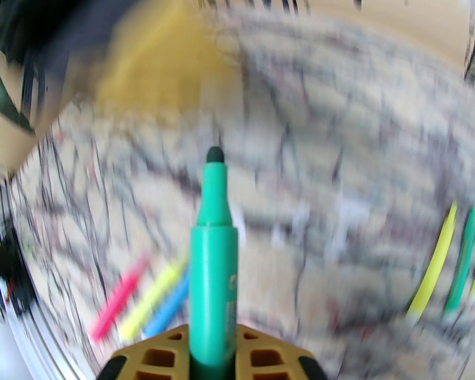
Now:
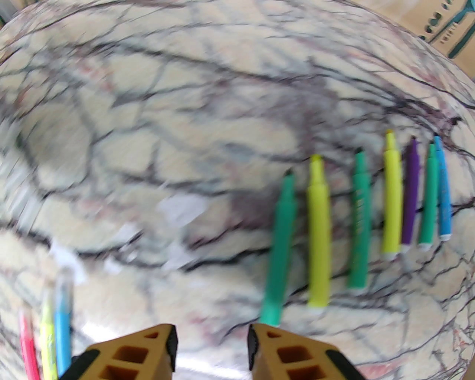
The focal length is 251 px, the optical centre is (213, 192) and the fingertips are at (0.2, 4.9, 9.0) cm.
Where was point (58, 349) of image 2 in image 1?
[168, 300]
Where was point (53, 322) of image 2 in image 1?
[182, 273]
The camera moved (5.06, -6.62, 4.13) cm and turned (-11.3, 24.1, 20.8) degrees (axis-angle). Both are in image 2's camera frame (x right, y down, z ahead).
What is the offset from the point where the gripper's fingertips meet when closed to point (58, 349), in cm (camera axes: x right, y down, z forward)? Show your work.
In image 1: (168, 300)
Lens distortion: too large to triangulate
Depth ≈ 15.4 cm
Right of the camera ≈ -14.1 cm
Down from the camera ≈ 14.2 cm
From the fingertips = (right, down, depth) − fingertips = (-14.1, 14.2, 15.4) − (0.2, 4.9, 9.0) = (-14.3, 9.3, 6.4) cm
Between the fingers? no
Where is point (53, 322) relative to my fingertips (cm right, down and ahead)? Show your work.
In image 1: (182, 273)
Lens distortion: too large to triangulate
Depth ≈ 16.5 cm
Right of the camera ≈ -14.7 cm
Down from the camera ≈ 11.9 cm
From the fingertips = (right, down, depth) − fingertips = (-14.7, 11.9, 16.5) − (0.2, 4.9, 9.0) = (-14.9, 7.0, 7.5) cm
Between the fingers? no
